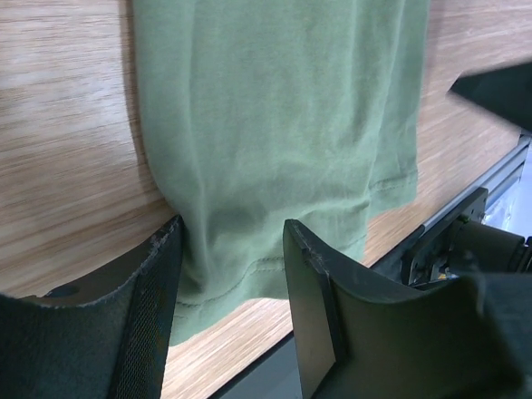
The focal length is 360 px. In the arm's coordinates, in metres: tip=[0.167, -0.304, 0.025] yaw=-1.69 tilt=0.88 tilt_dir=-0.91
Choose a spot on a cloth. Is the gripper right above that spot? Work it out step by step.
Cloth: at (279, 72)
Spot straight below the gripper: (217, 218)
Error right in the image ≈ 0.036 m
Error up in the image ≈ 0.062 m
Image right, in the arm's axes = (cos(yaw), sin(yaw)) = (cos(-1.69), sin(-1.69)) = (-0.119, -0.993)
Image up, in the arm's axes = (-sin(yaw), cos(yaw)) = (0.993, -0.119)
Move = error right · image right + error up · image up = 0.036 · (-0.119, -0.993) + 0.062 · (0.993, -0.119) = (0.057, -0.043) m
Target = tip + move = (0.167, -0.304) + (0.057, -0.043) = (0.224, -0.347) m
Length of the move = √(0.057² + (-0.043)²) = 0.071 m
Lined up (within 0.02 m)? 0.071 ≥ 0.02, so no
